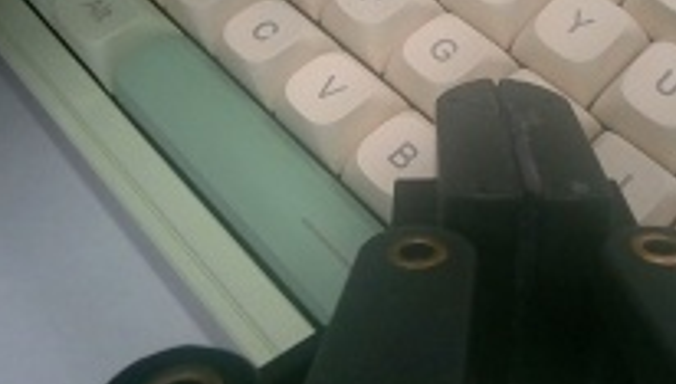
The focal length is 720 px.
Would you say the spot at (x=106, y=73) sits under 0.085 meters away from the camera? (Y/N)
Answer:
N
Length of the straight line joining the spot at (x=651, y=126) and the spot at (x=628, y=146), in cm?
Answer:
approx. 0.5 centimeters
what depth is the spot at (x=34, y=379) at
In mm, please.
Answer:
approx. 146 millimeters
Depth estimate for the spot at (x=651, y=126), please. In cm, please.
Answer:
approx. 10.7 centimeters
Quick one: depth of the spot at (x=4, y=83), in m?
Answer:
approx. 0.179 meters
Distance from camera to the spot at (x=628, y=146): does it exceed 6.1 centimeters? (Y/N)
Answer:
Y
